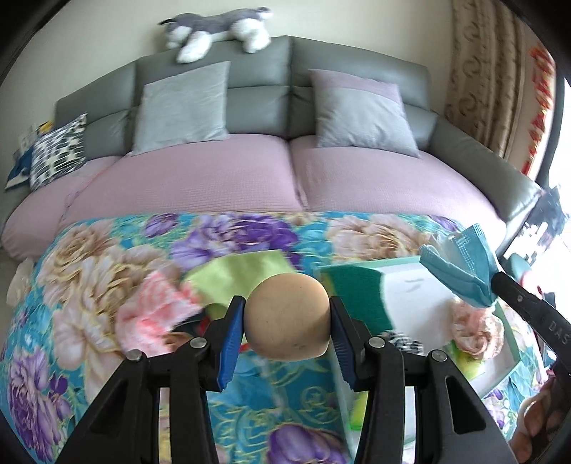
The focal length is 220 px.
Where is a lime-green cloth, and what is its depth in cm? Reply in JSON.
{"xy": [228, 276], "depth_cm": 27.1}
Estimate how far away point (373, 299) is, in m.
0.24
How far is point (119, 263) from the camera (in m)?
0.29
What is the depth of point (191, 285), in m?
0.24
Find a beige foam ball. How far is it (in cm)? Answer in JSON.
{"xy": [286, 311], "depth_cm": 10.5}
